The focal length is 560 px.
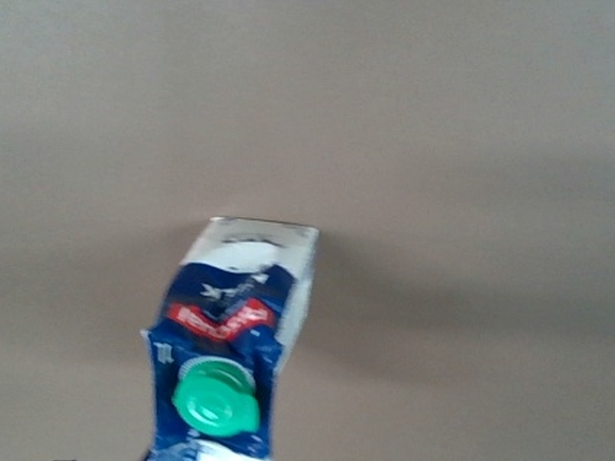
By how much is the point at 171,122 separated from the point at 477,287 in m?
0.243

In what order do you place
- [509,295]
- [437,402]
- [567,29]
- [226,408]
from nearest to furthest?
[226,408] < [567,29] < [509,295] < [437,402]

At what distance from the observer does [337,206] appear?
0.393m

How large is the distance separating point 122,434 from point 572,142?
0.409m

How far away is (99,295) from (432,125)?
0.272 metres

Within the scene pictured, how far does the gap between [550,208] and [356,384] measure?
191 millimetres

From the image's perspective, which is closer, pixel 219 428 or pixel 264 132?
pixel 219 428

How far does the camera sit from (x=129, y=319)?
0.427 metres

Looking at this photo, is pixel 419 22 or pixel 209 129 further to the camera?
pixel 209 129

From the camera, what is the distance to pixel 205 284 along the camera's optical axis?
0.283 metres

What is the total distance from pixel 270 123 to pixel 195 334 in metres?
0.186

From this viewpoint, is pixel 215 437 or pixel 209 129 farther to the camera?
pixel 209 129

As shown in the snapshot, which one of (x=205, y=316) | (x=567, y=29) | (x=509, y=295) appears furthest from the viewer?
(x=509, y=295)

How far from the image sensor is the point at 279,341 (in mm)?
231

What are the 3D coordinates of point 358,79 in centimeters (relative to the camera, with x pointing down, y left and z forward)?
(-9.6, -3.3, 36.8)

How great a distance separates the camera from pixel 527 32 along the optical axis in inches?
13.99

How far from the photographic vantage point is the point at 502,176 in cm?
38.1

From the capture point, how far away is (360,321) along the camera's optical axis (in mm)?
416

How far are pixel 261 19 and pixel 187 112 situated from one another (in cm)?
7.6

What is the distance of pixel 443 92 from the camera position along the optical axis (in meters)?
0.368

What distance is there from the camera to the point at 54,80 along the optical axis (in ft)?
1.242

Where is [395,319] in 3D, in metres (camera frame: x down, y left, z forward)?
(0.066, -0.065, 0.414)

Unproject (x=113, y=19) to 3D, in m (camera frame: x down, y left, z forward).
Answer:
(-0.135, 0.125, 0.366)
